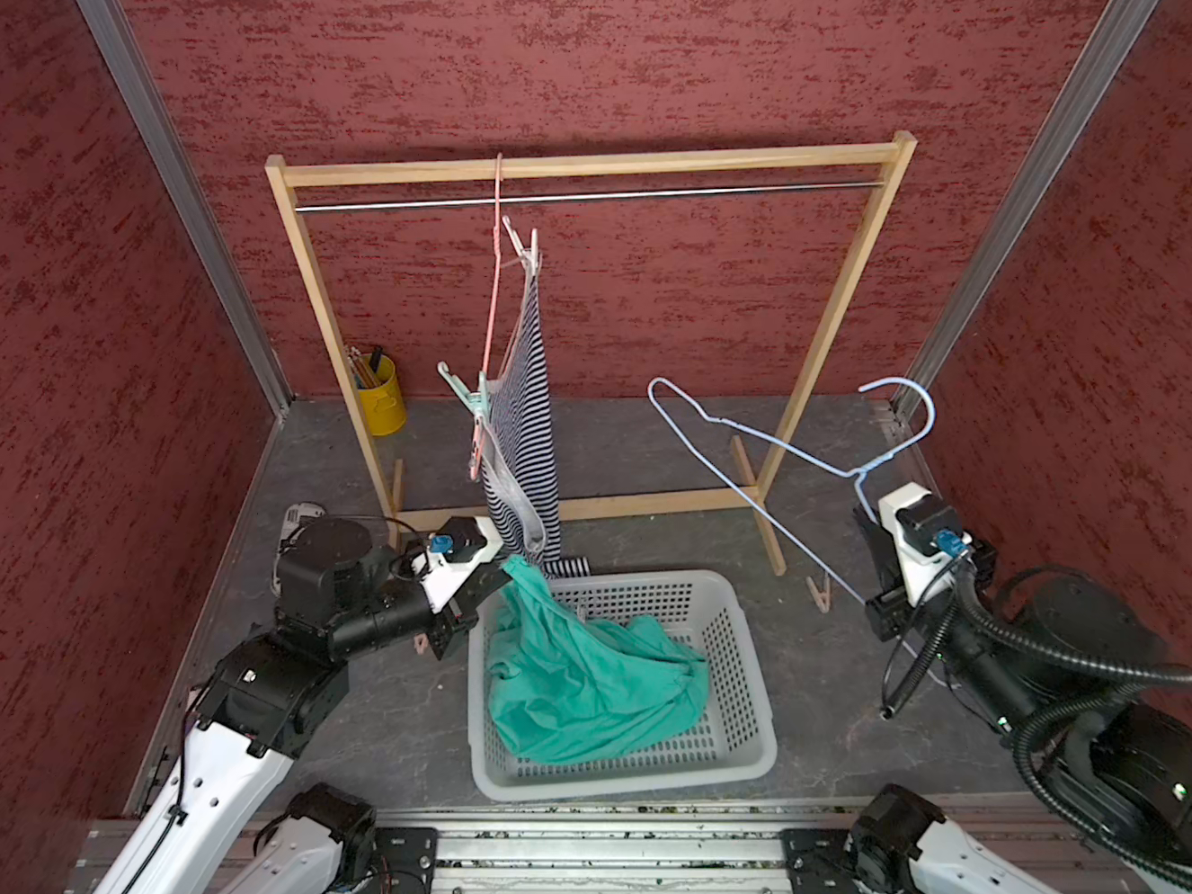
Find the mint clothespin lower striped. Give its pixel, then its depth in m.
(478, 402), 0.607 m
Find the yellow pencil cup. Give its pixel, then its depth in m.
(385, 415), 1.123 m
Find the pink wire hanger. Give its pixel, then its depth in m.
(475, 451), 0.595 m
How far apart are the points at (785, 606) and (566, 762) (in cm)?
39.8
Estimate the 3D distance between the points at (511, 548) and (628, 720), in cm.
26.3
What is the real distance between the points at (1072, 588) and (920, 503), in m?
0.099
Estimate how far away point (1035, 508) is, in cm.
94.1
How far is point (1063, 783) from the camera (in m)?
0.411
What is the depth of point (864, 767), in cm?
83.1
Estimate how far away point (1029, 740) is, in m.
0.420
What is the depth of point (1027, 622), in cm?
39.5
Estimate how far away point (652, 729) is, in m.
0.818
